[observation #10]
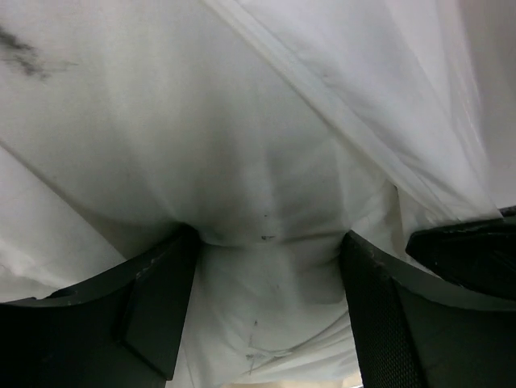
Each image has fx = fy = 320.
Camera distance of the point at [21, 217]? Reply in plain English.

The depth of the point at [21, 217] is 11.9 cm.

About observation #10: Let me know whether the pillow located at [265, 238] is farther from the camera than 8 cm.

Yes

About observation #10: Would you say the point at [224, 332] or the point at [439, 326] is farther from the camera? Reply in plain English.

Between the point at [224, 332] and the point at [439, 326], the object deeper in the scene is the point at [224, 332].

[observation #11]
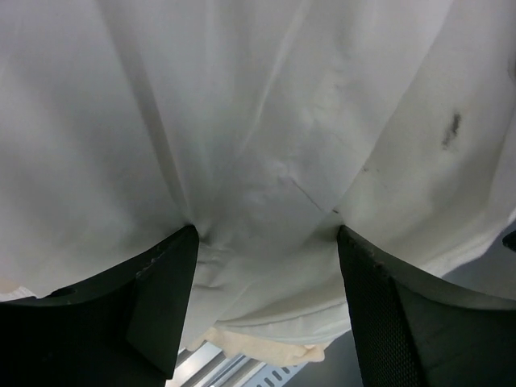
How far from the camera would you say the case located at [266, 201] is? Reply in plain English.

The photo places the case located at [266, 201] at a depth of 12.9 cm.

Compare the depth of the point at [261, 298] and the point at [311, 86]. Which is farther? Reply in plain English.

Of the point at [261, 298] and the point at [311, 86], the more remote from the camera is the point at [261, 298].

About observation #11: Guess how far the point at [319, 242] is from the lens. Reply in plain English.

Along the camera's viewing axis, the point at [319, 242] is 14.7 cm out.

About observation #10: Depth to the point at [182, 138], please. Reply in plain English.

The z-distance from the camera to the point at [182, 138] is 11.7 cm.

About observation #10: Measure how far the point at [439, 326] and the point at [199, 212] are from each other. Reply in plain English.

Measured in 3D, the distance from the point at [439, 326] to the point at [199, 212] is 9.4 cm.

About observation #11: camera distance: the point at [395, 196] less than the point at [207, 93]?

No

